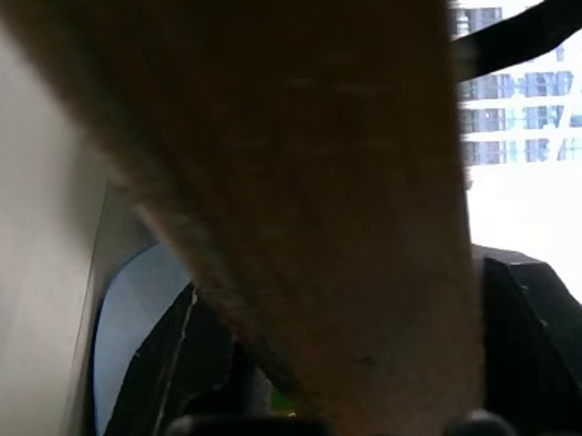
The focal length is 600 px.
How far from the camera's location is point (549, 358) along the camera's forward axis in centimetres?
6.7

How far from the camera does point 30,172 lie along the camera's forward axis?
0.29m

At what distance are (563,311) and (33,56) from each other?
0.217 ft

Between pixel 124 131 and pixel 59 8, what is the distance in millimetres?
13

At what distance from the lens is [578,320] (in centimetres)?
7.1

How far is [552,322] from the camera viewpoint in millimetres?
70

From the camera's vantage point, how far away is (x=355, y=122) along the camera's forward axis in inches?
2.49

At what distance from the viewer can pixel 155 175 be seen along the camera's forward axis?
0.06 m

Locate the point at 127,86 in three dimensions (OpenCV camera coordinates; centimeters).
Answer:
(-1.5, -1.2, 5.7)

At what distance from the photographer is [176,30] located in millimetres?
54

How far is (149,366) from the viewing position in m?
0.07

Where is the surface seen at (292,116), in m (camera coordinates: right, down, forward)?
(0.000, -0.010, 0.061)

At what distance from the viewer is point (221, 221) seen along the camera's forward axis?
68 mm

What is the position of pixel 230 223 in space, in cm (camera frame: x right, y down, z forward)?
(-0.7, 0.1, 6.8)
